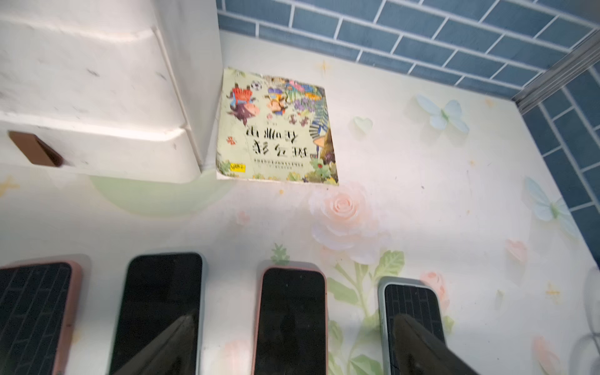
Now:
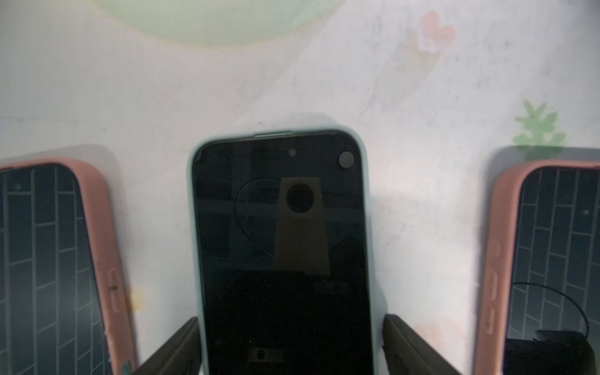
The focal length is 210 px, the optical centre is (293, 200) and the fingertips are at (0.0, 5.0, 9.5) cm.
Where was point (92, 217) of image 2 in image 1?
[72, 287]
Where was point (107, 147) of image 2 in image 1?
[88, 256]
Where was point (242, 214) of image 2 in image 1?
[148, 287]
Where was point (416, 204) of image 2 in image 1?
[231, 283]
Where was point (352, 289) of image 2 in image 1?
[193, 320]
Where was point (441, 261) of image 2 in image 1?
[239, 309]
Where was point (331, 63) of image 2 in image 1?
[201, 226]
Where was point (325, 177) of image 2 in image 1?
[188, 272]
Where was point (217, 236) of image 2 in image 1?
[134, 298]
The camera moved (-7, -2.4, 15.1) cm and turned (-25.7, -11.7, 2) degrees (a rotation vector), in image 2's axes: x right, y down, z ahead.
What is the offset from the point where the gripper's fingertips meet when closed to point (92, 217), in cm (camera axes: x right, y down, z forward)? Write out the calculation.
Same point in image 1: (72, 287)
Lens distortion: small, but non-square pixels can throw off triangulation
Depth by eye ≈ 8.7 cm
Right of the camera = (x - centre x) * depth / focal length = (92 - 293) * 8.7 / 210 = -8.3 cm
Down from the camera = (y - centre y) * depth / focal length = (217 - 200) * 8.7 / 210 = 0.7 cm
From the fingertips = (right, down, depth) - fingertips = (-8.3, 0.7, 8.7) - (0.0, 5.0, 9.5) = (-8.3, -4.3, -0.8) cm
Would the fingertips close on that exact spot? no
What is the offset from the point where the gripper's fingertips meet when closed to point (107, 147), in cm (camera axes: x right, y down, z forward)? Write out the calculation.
Same point in image 1: (88, 256)
Lens distortion: small
Without the rotation = (88, 256) rotated by (25.7, 11.7, -2) degrees = (162, 164)
Shift in x = 162 - 107 = 55 px
Pixels from centre = 162 - 293 = -131 px
Depth = (focal length * move right - pixels from centre * move ahead) / shift = (210 * (-7) - (-131) * 15.1) / 55 = (-1470 - (-1978.1)) / 55 = 508.1 / 55 = 9.2 cm
Right of the camera = (x - centre x) * depth / focal length = (107 - 293) * 9.2 / 210 = -8.1 cm
Down from the camera = (y - centre y) * depth / focal length = (147 - 200) * 9.2 / 210 = -2.3 cm
From the fingertips = (right, down, depth) - fingertips = (-8.1, -2.3, 9.2) - (0.0, 5.0, 9.5) = (-8.1, -7.3, -0.3) cm
Would the fingertips close on that exact spot? no
